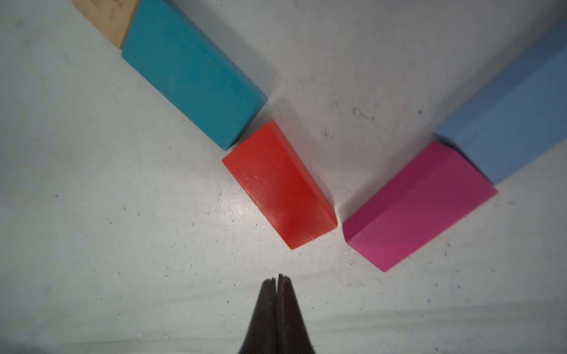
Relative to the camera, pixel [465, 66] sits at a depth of 8.2 cm.
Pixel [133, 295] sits 17.0 cm from the camera.
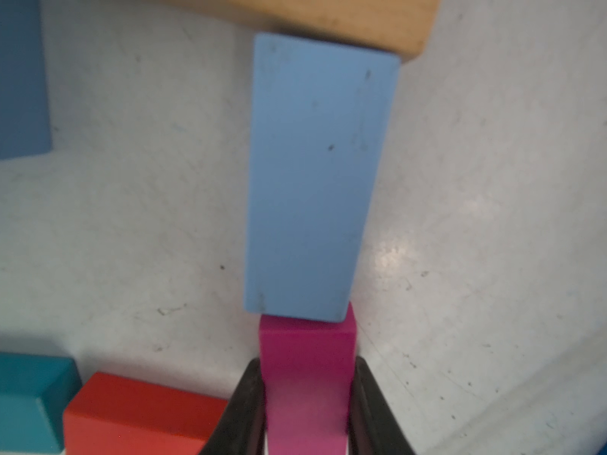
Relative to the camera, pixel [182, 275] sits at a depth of 8.4 cm.
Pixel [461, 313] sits 8.8 cm from the camera.
